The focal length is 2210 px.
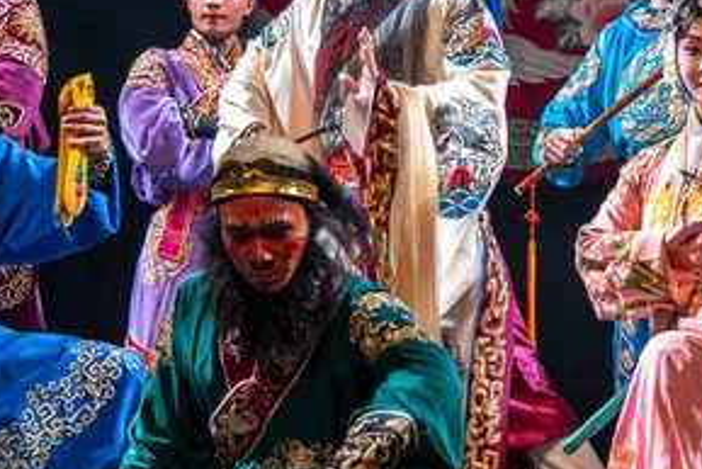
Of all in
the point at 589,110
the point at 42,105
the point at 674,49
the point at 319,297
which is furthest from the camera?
the point at 42,105

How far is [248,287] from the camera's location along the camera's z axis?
12.7 feet

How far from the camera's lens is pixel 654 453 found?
14.4 ft

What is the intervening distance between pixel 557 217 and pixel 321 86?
1.61 metres

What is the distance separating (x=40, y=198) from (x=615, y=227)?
1282 millimetres

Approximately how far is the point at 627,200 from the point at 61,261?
8.89 feet

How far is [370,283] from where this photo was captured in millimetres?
3951

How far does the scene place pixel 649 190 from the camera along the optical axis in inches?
187

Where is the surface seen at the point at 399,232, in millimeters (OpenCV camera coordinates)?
(108, -5, 4921)

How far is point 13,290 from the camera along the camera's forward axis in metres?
5.69

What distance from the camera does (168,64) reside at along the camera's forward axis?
6.17 metres

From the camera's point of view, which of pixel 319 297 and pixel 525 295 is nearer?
pixel 319 297

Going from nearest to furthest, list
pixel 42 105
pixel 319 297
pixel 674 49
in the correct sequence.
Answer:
1. pixel 319 297
2. pixel 674 49
3. pixel 42 105

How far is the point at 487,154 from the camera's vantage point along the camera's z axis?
5134 millimetres

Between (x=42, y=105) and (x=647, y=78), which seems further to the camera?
(x=42, y=105)

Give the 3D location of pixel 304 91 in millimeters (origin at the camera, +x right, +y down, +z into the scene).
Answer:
(-113, -351, 5414)

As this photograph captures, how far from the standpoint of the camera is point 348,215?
399cm

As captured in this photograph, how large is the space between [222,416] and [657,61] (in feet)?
7.08

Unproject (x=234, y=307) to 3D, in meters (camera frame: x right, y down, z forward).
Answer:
(-0.20, 0.13, 3.89)

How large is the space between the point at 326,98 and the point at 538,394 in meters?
0.91

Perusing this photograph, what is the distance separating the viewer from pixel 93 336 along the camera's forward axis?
6968 millimetres

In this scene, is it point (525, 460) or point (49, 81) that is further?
point (49, 81)

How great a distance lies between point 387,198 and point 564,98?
1.07 meters
